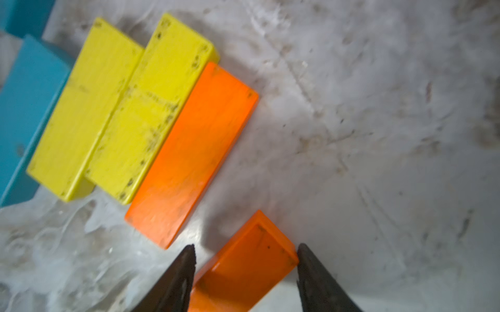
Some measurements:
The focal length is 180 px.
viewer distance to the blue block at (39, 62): 3.7 inches
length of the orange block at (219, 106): 3.5 inches
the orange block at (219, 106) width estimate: 1.2 inches
